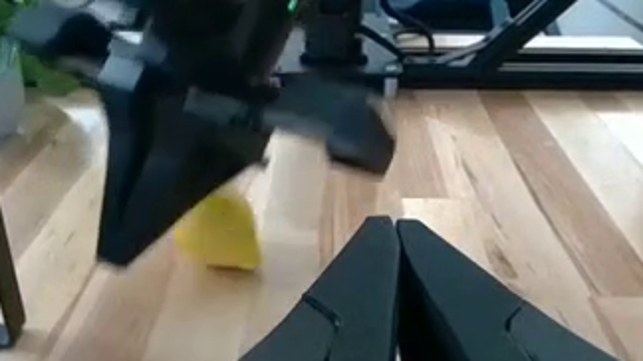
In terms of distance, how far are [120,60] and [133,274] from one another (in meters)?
0.13

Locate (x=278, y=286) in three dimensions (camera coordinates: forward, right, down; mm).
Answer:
(356, -23, 58)

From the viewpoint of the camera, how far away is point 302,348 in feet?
0.21

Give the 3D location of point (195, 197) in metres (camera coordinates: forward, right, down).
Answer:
(0.290, -0.056, 0.007)

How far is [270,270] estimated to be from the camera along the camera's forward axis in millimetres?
369

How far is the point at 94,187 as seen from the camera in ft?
1.48

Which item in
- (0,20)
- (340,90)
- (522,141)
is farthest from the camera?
(522,141)

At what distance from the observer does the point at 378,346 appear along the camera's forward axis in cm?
6.5

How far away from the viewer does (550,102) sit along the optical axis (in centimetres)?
60.1

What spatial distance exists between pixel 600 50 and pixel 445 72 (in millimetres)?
190

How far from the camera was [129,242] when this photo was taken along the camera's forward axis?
0.28m

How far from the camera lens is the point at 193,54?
0.27 metres

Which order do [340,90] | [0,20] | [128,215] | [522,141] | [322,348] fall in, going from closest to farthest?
[322,348] < [340,90] < [128,215] < [0,20] < [522,141]

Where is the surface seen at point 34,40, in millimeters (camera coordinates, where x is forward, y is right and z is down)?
(296, -132, -65)

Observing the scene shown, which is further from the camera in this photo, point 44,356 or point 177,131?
point 44,356

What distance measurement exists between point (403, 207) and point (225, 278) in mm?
134

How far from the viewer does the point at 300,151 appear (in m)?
0.51

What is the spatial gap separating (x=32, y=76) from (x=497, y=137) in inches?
15.29

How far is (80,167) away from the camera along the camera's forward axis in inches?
18.83

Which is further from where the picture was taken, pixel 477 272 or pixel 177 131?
pixel 177 131

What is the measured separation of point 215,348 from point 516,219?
0.21m

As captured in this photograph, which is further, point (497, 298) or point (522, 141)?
point (522, 141)

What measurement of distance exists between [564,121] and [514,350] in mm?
541
